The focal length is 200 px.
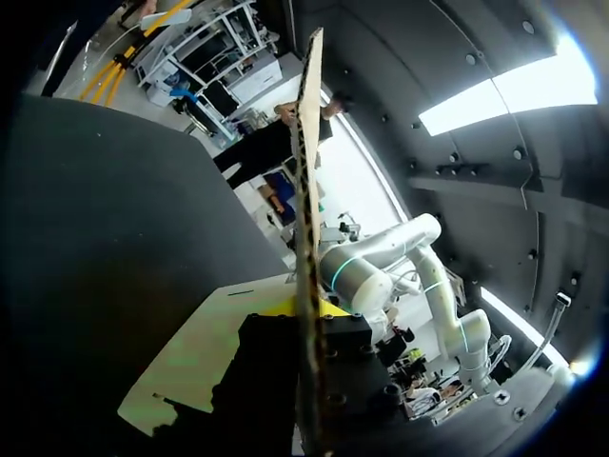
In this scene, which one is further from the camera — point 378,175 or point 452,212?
point 378,175

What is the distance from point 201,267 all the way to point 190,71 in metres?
3.244

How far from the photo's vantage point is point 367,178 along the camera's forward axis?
4.775 meters

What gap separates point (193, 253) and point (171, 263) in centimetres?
6.5

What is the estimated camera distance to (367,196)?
4.869m

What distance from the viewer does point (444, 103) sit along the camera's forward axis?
49.77 inches

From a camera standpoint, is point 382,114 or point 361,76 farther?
point 382,114

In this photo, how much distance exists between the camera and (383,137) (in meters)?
4.145

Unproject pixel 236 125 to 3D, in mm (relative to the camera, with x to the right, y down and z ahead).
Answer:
(-1511, -2136, 3812)

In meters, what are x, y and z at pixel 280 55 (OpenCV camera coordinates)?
(-0.627, -4.066, 3.583)

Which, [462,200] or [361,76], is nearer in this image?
[462,200]

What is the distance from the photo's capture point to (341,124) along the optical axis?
4488 millimetres

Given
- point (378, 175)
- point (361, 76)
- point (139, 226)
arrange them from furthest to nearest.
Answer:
point (378, 175) → point (361, 76) → point (139, 226)

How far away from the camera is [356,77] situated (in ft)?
11.522

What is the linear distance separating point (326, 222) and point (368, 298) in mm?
4606

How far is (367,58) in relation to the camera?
267.6 cm

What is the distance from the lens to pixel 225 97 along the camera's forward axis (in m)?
1.223

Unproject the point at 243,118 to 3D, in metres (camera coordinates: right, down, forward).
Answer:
(-1.429, -2.385, 3.967)

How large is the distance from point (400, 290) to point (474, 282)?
4.160m

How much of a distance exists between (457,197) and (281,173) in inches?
150.05

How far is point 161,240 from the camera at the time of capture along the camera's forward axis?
0.265 meters

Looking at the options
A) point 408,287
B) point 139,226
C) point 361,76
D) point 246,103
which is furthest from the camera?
point 246,103

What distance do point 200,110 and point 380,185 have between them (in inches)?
178.77
